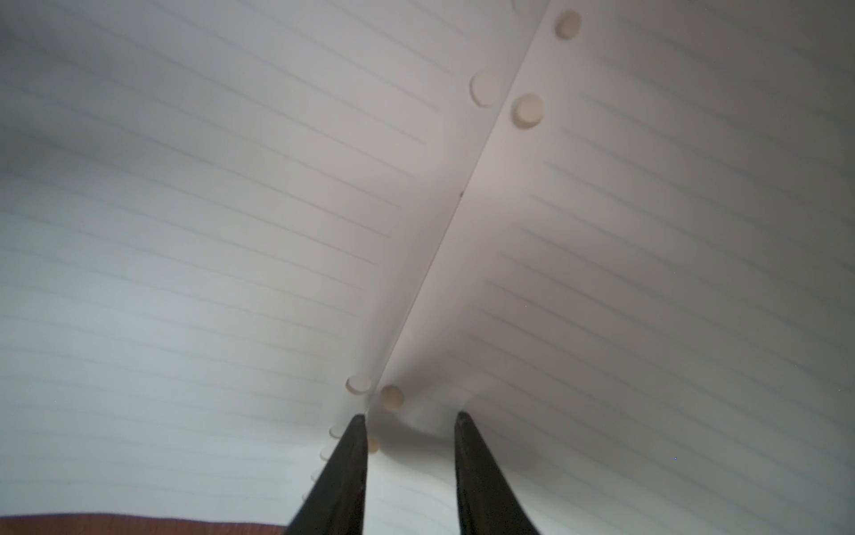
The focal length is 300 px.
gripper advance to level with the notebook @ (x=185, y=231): 19 mm
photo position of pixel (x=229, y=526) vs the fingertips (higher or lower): lower
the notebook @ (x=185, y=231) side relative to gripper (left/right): left
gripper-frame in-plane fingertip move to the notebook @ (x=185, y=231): left 69 mm, then up 57 mm
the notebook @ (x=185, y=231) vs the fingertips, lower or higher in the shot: higher
